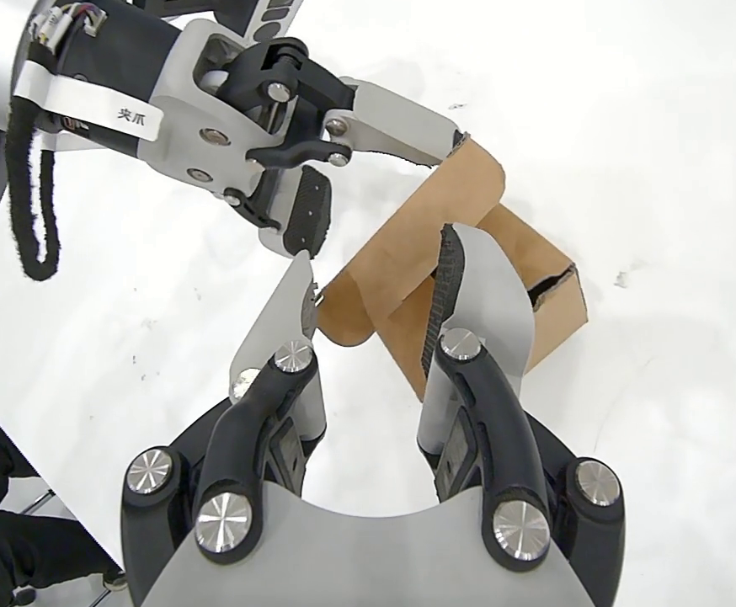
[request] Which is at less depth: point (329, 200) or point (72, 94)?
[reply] point (72, 94)
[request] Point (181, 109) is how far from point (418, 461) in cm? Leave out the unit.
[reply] 23.2
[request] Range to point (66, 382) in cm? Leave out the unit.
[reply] 41.3
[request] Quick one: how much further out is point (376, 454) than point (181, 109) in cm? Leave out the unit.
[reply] 13.8
